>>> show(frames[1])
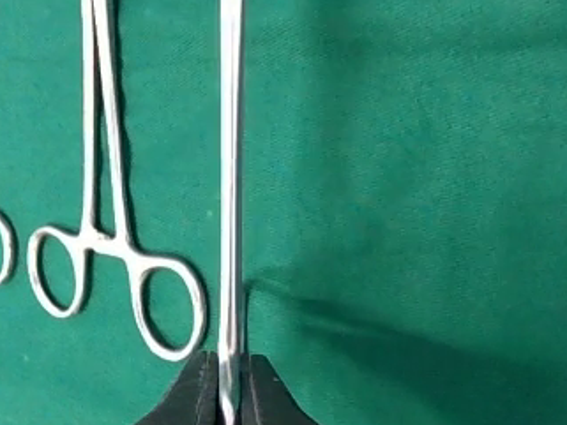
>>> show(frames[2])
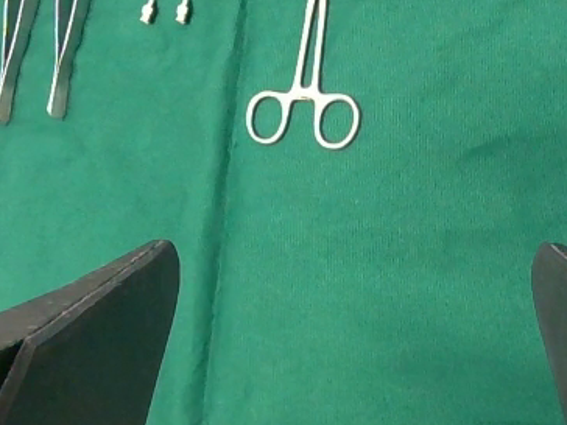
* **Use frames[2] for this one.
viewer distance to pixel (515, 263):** 24.6 cm
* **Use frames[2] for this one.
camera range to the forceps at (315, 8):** 28.9 cm
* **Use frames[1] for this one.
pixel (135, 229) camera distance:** 18.3 cm
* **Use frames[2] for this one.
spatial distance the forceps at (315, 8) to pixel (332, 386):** 17.6 cm
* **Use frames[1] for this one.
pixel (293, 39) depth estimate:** 14.8 cm
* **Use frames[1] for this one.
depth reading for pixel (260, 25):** 15.1 cm
